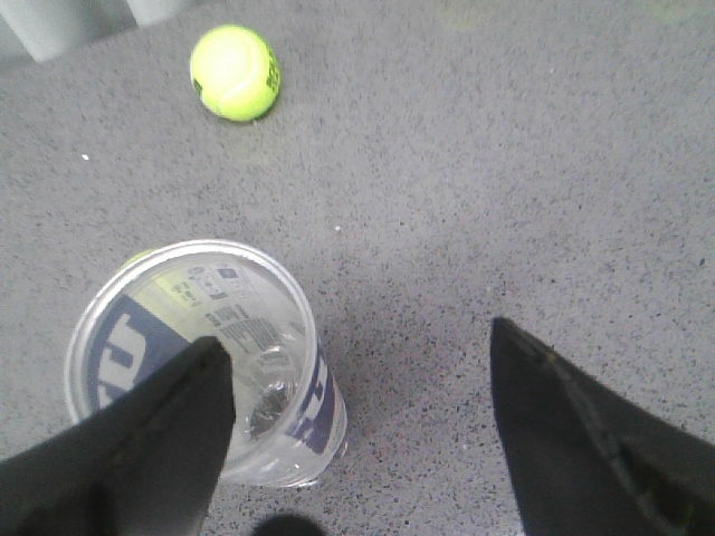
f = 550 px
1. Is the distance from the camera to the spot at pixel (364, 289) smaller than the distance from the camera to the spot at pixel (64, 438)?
nope
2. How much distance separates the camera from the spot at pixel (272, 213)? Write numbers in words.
forty-two centimetres
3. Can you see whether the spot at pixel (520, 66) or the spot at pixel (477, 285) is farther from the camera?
the spot at pixel (520, 66)
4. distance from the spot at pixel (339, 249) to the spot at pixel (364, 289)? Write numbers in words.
four centimetres
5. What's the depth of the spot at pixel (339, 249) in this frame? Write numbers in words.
forty-one centimetres
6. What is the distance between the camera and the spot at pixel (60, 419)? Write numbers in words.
thirty-seven centimetres
